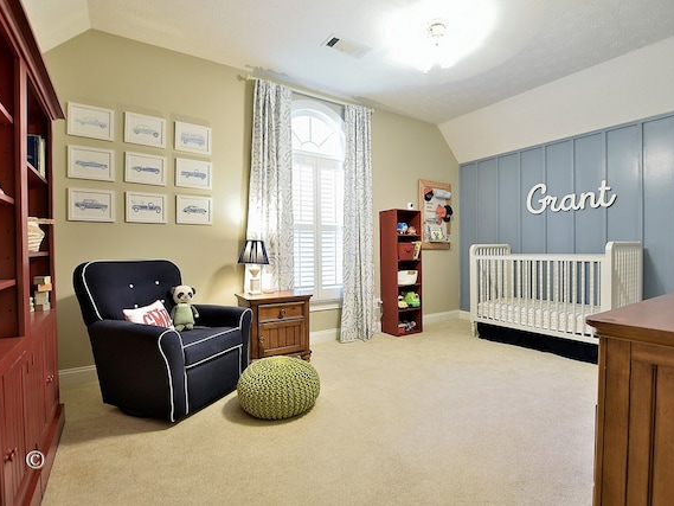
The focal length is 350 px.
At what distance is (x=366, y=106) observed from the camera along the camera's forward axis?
409cm

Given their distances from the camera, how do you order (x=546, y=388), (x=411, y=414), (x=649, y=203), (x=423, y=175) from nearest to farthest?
(x=411, y=414)
(x=546, y=388)
(x=649, y=203)
(x=423, y=175)

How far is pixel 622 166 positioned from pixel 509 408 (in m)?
2.90

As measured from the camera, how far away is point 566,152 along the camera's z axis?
391 centimetres

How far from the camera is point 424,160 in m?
4.65

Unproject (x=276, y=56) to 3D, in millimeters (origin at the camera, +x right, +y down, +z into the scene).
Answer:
(-522, -1705, 3079)

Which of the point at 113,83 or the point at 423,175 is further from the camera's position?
the point at 423,175

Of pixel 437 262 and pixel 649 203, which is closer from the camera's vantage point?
pixel 649 203

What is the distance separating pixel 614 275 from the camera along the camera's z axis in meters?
2.92

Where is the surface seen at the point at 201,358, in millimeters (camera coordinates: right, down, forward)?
(-810, 634, 2146)

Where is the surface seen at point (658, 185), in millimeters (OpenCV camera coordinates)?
(3047, -641, 3288)

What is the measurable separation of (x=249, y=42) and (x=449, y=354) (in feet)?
10.5

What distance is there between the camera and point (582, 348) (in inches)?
122

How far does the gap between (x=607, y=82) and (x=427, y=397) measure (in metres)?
3.36

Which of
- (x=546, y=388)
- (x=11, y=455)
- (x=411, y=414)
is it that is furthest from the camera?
(x=546, y=388)

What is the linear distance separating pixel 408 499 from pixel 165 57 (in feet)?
11.4

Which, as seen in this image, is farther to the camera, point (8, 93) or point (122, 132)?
point (122, 132)

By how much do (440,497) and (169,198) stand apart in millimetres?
2791

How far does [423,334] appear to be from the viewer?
4.06 m

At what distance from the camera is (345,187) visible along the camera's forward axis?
387cm

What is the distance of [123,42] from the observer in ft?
9.18

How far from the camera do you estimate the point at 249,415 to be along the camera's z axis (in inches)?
83.9

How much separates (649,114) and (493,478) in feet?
12.0
